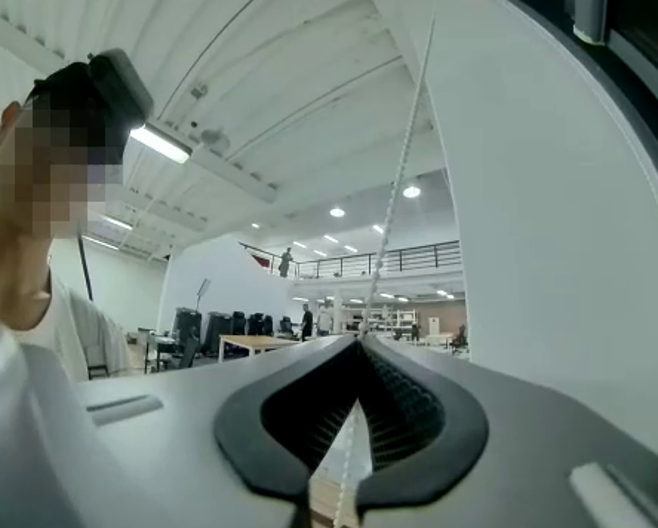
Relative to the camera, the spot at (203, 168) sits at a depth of 1793 millimeters.
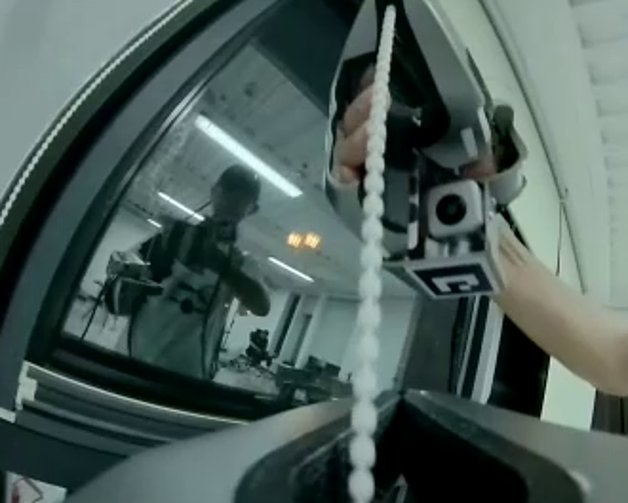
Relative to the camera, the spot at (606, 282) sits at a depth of 1901 millimeters.
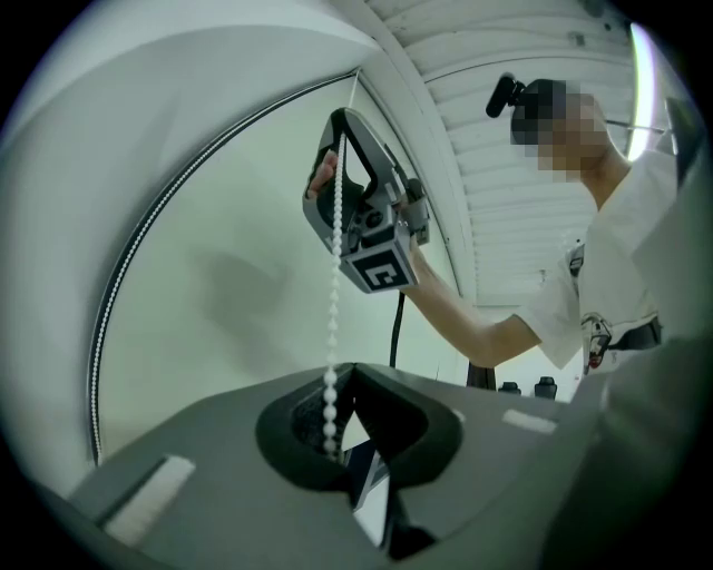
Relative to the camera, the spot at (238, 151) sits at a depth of 201 millimeters.
